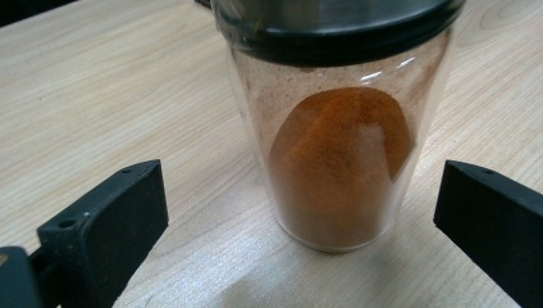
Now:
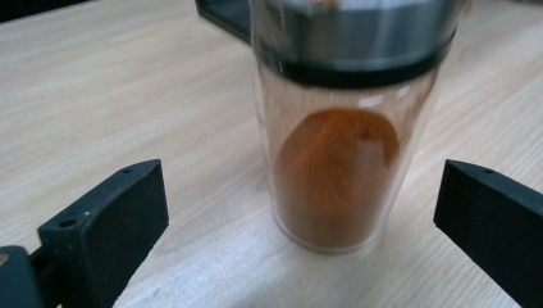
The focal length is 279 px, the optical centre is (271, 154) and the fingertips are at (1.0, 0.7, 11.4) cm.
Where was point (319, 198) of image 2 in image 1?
[318, 194]
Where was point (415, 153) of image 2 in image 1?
[429, 135]
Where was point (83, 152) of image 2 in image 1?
[78, 152]
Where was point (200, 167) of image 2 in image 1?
[195, 162]
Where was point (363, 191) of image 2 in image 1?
[366, 184]
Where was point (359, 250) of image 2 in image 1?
[367, 248]
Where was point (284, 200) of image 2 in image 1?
[281, 198]
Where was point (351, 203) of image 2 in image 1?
[354, 198]
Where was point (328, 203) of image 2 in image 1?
[328, 199]
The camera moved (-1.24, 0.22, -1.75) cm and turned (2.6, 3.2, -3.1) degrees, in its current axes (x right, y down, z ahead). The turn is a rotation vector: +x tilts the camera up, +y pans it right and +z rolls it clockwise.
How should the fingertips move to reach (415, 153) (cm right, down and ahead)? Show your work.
Match in image 1: (429, 135)
Lens distortion: small
Without the rotation = (429, 135) rotated by (-2.6, -3.2, 3.1) degrees = (409, 156)
Shift in x = 409 - 415 = -6 px, too small to triangulate
Depth by eye: about 22.1 cm
Right of the camera = (x - centre x) * depth / focal length = (415 - 271) * 22.1 / 279 = 11.4 cm
Down from the camera = (y - centre y) * depth / focal length = (153 - 154) * 22.1 / 279 = -0.1 cm
Offset = (right, down, depth) - fingertips = (11.4, -0.1, 22.1) - (1.0, 0.7, 11.4) = (10.4, -0.8, 10.7) cm
Would closing now pinch that exact spot? no
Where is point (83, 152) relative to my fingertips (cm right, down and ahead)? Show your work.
Match in image 1: (78, 152)
Lens distortion: small
Without the rotation = (78, 152) rotated by (-2.6, -3.2, 3.1) degrees = (54, 154)
Shift in x = 54 - 83 = -29 px
Pixels from centre = 54 - 271 = -217 px
Depth = (focal length * move right - pixels from centre * move ahead) / shift = (279 * (-1.24) - (-217) * (-1.75)) / (-29) = (-345.96 - 379.75) / (-29) = -725.71 / (-29) = 25.0 cm
Right of the camera: about -17.0 cm
Down from the camera: about -0.2 cm
Offset = (right, down, depth) - fingertips = (-17.0, -0.2, 25.0) - (1.0, 0.7, 11.4) = (-18.0, -0.9, 13.6) cm
Would closing now pinch that exact spot? no
